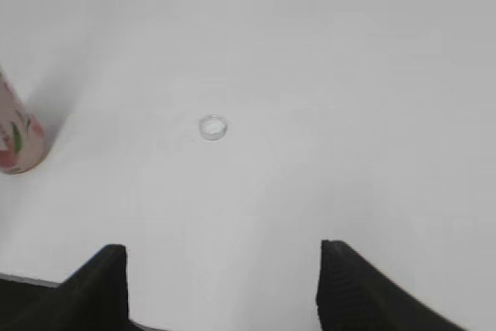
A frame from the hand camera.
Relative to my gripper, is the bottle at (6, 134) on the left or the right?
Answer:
Left.
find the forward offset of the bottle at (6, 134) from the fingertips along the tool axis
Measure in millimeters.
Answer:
287 millimeters.
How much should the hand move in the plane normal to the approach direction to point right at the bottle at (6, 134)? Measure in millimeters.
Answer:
Left: 202 millimeters and down: 46 millimeters.
